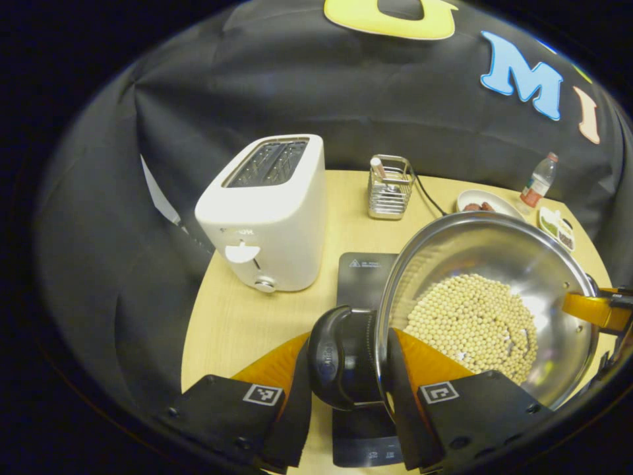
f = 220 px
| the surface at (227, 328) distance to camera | 27.9 centimetres. |
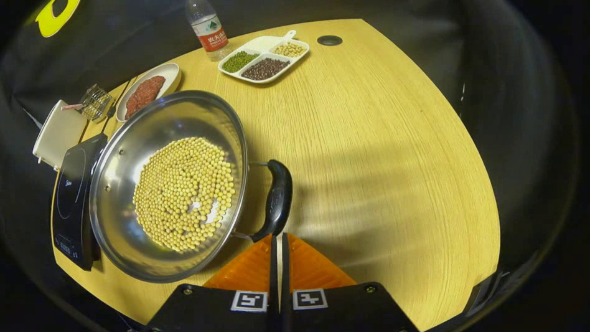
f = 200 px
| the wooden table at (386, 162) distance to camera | 22.6 centimetres. |
